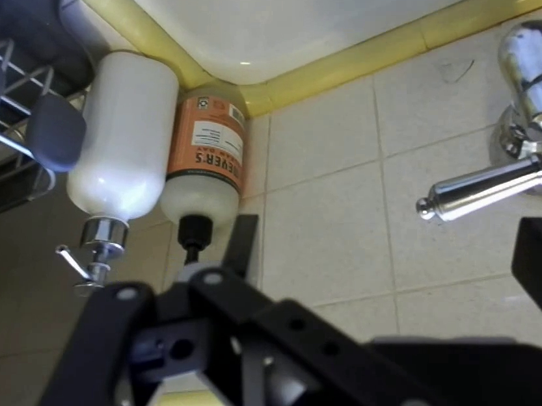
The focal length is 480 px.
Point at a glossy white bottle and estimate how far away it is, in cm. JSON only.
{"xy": [132, 131], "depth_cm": 36.6}
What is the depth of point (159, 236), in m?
0.470
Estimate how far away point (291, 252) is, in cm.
38.2
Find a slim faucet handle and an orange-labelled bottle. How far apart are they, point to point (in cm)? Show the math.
Slim faucet handle: pixel (488, 188), depth ≈ 22.4 cm
Orange-labelled bottle: pixel (211, 143), depth ≈ 40.6 cm
Gap across the image ≈ 16.6 cm
Depth gap = 40.6 - 22.4 = 18.2 cm
Distance = sqrt(gap across the image^2 + depth gap^2) = sqrt(16.6^2 + 18.2^2) = 24.6 cm
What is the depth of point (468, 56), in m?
0.384
